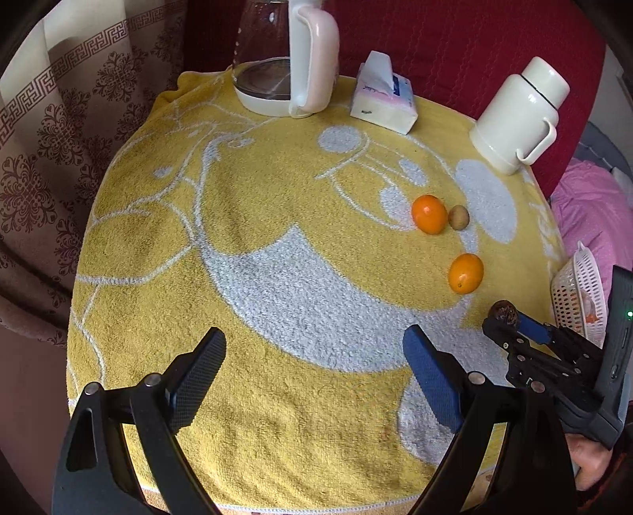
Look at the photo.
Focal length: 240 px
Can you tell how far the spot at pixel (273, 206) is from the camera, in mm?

Its depth is about 229 millimetres.

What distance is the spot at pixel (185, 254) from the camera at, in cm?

I'd say 19.5 centimetres.

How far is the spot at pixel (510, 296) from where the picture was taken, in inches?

Maybe 9.2 inches.

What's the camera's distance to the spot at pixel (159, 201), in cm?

Depth: 21.3 centimetres.

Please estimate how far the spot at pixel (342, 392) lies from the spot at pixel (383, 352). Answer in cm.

About 4.9 centimetres.

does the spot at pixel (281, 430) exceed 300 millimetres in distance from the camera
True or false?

false

